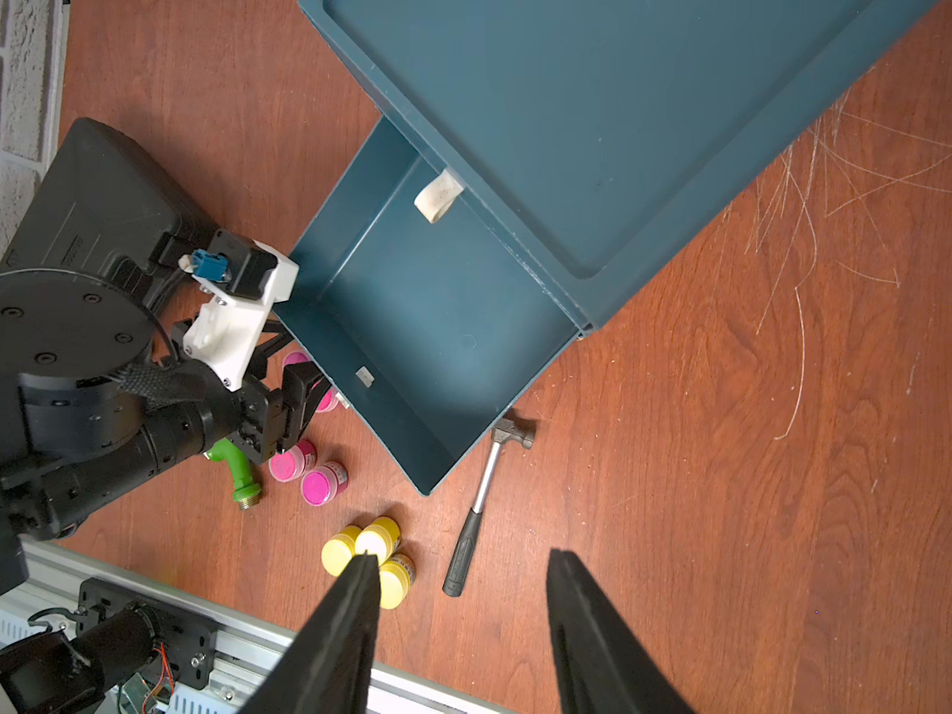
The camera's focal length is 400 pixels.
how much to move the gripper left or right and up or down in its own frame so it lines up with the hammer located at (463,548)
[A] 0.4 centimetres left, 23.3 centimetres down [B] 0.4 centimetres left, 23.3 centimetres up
[A]
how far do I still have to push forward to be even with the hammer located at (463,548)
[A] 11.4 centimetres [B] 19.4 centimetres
[B]
